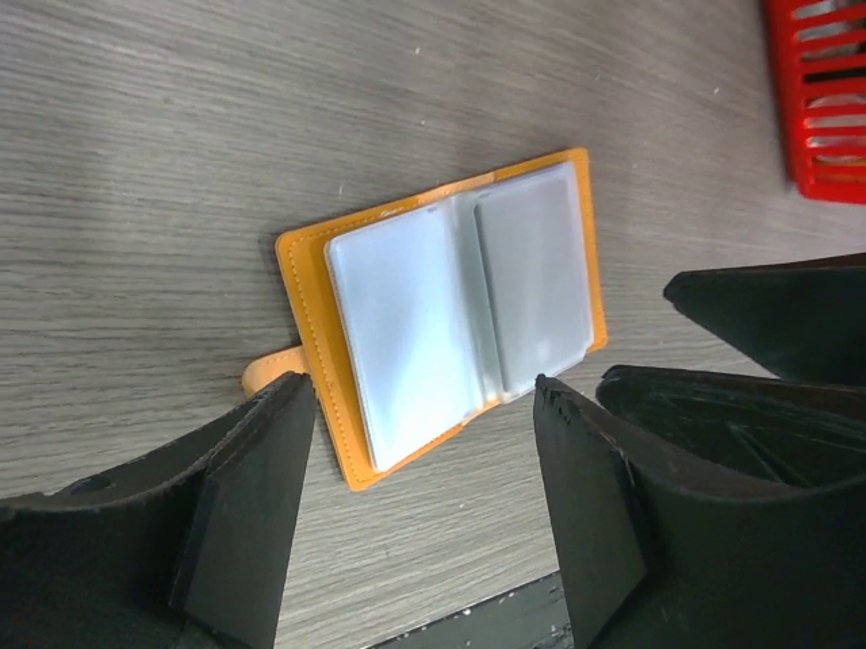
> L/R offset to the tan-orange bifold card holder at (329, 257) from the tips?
left 1.3 inches
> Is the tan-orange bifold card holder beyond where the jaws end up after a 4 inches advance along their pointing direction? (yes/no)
no
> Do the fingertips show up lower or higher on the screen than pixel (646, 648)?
higher
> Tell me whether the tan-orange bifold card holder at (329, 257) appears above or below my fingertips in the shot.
above
